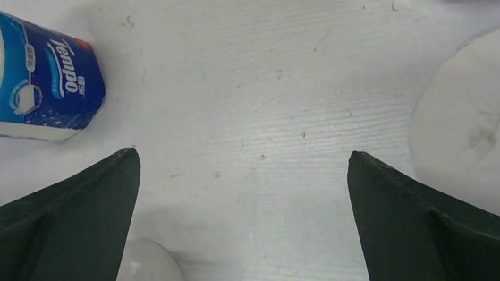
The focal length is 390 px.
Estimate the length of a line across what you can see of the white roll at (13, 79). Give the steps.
Physical size ≈ 10.2 cm
Edges: (9, 136), (18, 19)
Size in the image = √((18 − 9)² + (136 − 19)²) = 117 px
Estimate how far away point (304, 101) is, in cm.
30.8
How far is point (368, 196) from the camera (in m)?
0.123
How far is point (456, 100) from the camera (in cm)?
17.2
